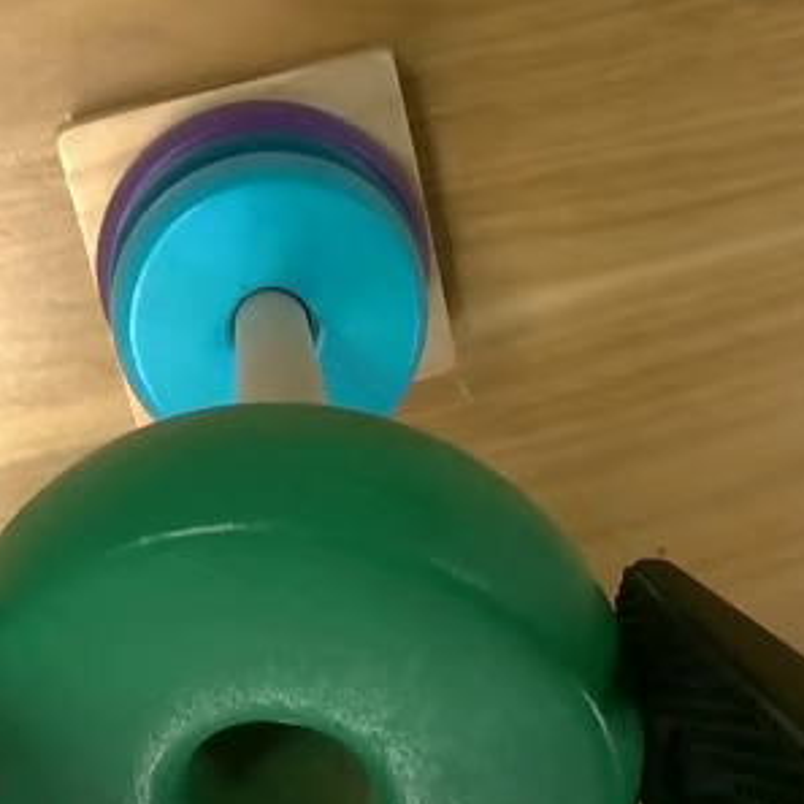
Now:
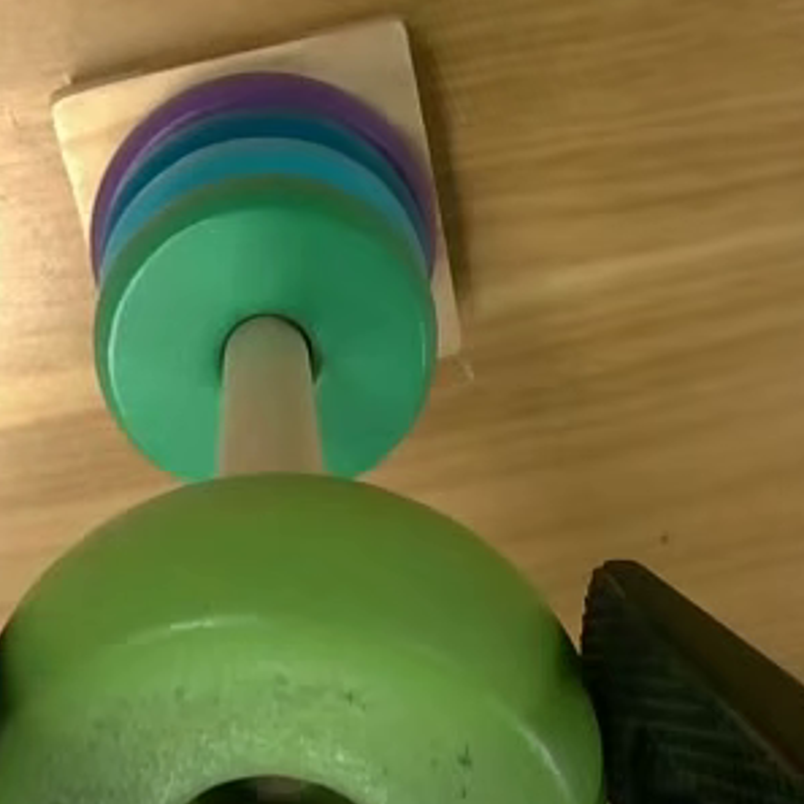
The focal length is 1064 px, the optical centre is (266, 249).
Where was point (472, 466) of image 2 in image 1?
hidden
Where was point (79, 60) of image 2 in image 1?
[81, 98]
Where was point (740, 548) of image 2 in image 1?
[736, 556]
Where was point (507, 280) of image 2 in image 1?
[498, 298]
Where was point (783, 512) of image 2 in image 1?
[776, 519]
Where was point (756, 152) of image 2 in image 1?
[729, 167]
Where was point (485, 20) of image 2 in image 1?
[467, 48]
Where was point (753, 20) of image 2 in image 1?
[719, 41]
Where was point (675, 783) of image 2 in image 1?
on the gripper
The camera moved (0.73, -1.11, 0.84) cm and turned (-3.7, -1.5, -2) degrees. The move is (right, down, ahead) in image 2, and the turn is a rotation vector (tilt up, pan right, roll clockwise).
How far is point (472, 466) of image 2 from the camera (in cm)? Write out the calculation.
In image 1: hidden, so can't triangulate
Depth ≈ 29.5 cm
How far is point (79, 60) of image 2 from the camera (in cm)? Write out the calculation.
In image 1: (81, 98)
Lens distortion: small
Corrected for the turn = (81, 98) rotated by (3.7, 1.5, 2) degrees = (114, 22)
Parallax in y = 22 - 60 = -38 px
Pixels from centre = 22 - 249 = -227 px
Depth = (focal length * move down - pixels from centre * move ahead) / parallax = (1064 * (-1.11) - (-227) * 0.84) / (-38) = (-1181.04 - (-190.68)) / (-38) = -990.36 / (-38) = 26.1 cm
